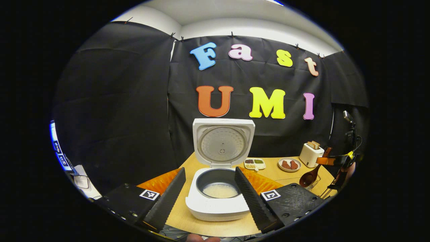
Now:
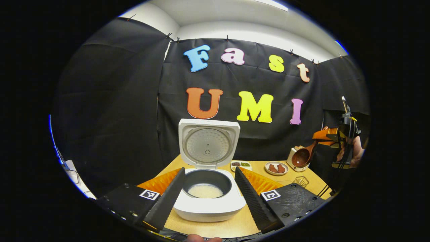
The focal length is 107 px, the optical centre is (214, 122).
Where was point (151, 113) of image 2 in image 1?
[161, 113]
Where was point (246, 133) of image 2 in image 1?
[261, 130]
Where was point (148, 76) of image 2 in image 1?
[156, 77]
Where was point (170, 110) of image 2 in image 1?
[181, 109]
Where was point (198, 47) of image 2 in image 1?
[204, 45]
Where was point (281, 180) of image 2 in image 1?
[292, 178]
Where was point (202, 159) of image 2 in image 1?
[216, 158]
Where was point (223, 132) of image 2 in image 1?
[238, 130]
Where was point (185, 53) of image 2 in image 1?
[191, 52]
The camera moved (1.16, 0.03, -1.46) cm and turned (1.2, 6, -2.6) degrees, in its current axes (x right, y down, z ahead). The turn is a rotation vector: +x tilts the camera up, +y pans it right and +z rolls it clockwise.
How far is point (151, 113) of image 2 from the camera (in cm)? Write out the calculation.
Match in image 1: (161, 113)
Lens distortion: too large to triangulate
Depth ≈ 79.7 cm
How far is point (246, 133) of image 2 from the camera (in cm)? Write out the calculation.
Match in image 1: (261, 130)
Lens distortion: small
With the camera's turn undone = (261, 130) rotated by (-1.2, -6, 2.6) degrees = (248, 134)
Parallax in x = 248 − 246 = 2 px, too small to triangulate
Depth ≈ 88.9 cm
